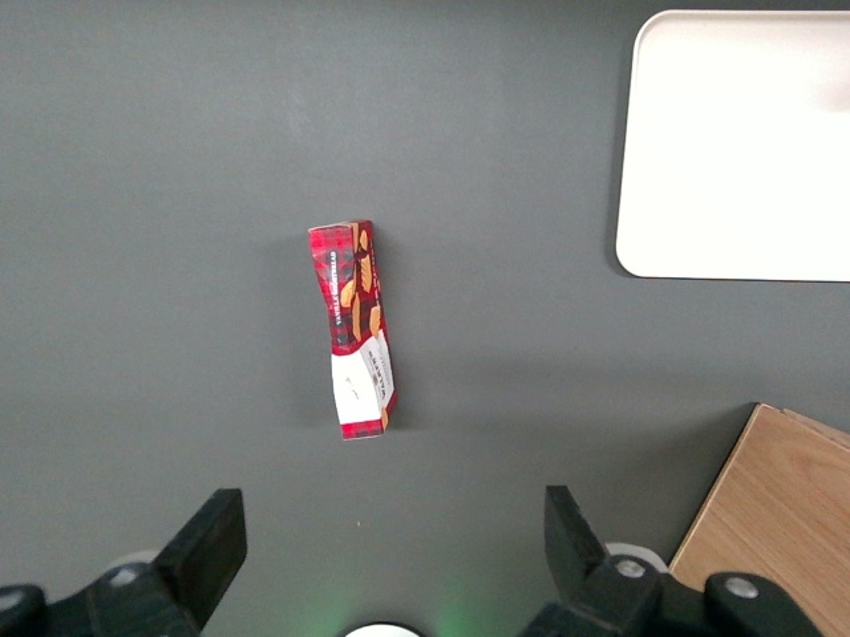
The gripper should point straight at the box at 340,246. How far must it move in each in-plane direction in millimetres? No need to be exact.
left: 67 and up: 72
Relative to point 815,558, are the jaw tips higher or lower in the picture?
higher
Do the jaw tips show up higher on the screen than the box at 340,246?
no
